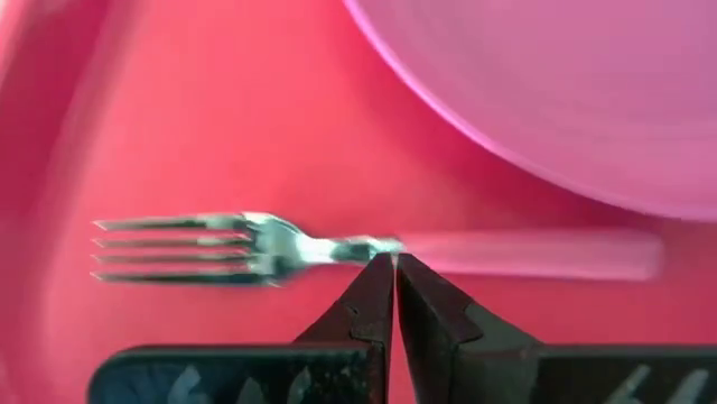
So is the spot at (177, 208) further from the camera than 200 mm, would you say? No
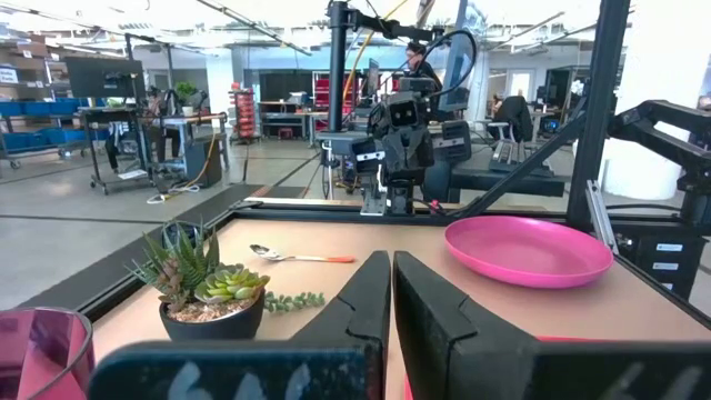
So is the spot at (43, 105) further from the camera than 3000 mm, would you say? Yes
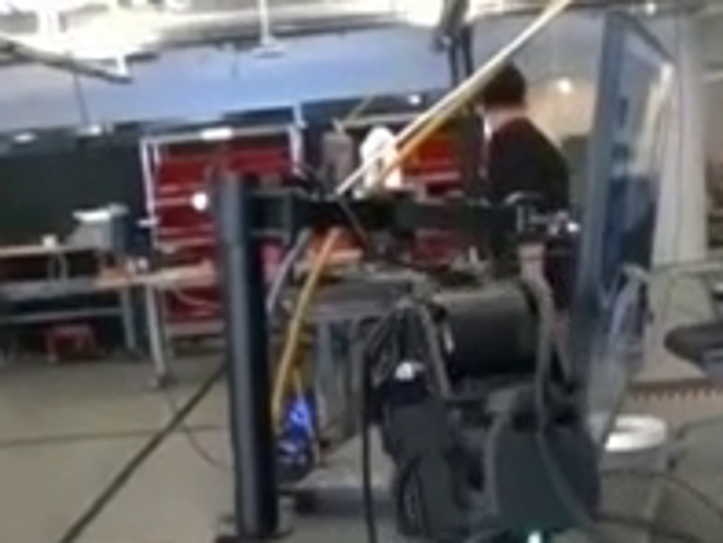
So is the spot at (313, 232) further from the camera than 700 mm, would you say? Yes
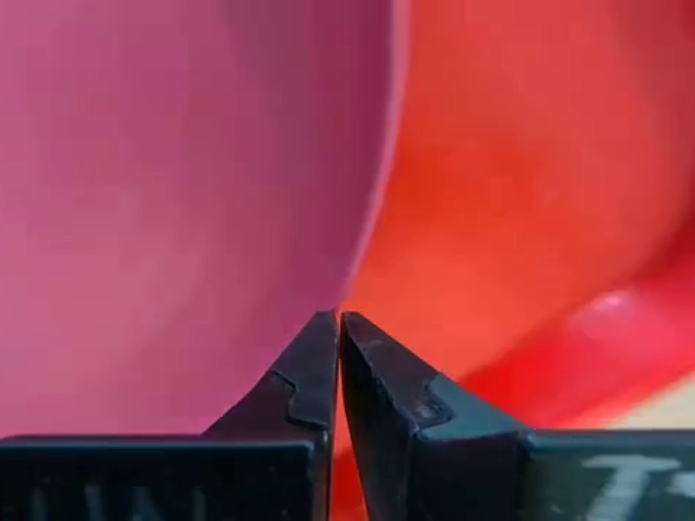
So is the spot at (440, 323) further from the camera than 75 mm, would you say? Yes
